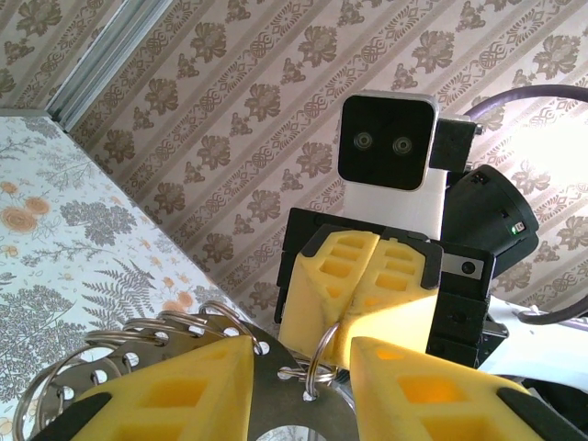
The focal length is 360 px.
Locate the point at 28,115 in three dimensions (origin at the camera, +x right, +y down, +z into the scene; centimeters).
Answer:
(-45.9, -18.1, 60.7)

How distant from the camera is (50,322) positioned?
1.287 feet

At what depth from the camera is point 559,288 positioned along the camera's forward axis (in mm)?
685

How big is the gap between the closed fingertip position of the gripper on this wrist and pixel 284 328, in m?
0.03

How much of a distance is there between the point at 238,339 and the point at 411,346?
0.06 meters

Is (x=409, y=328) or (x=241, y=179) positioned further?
(x=241, y=179)

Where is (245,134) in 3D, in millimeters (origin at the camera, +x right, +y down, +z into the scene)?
(-96, -162, 671)

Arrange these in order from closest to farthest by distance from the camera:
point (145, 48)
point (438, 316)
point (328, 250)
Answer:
point (328, 250) → point (438, 316) → point (145, 48)

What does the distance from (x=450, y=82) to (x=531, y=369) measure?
0.48m

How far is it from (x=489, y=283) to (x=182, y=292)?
0.52 meters

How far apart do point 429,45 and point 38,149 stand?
0.65 metres

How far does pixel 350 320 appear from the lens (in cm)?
10.0

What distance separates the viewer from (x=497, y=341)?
27.4cm

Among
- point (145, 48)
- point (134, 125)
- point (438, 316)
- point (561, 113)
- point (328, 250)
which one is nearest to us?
point (328, 250)

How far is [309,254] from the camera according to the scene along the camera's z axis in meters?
0.13

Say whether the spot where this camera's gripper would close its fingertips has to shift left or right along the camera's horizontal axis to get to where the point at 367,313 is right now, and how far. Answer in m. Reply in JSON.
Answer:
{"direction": "right", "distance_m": 0.018}

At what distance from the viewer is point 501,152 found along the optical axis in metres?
0.63

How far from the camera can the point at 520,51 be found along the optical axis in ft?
1.91

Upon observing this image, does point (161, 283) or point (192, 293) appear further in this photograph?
point (192, 293)

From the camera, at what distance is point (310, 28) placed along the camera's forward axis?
1.995 ft

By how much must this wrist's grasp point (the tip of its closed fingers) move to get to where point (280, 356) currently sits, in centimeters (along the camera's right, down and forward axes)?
(-0.6, 0.3, 0.4)

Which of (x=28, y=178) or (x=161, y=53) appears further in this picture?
(x=161, y=53)

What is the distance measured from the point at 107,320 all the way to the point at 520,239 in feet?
1.50

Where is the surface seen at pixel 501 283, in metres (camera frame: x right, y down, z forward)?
(0.399, 0.122, 0.695)

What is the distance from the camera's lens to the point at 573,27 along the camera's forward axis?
564 mm

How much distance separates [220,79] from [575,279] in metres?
0.77

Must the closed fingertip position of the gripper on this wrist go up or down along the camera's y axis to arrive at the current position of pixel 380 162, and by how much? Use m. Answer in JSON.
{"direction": "up", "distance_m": 0.062}
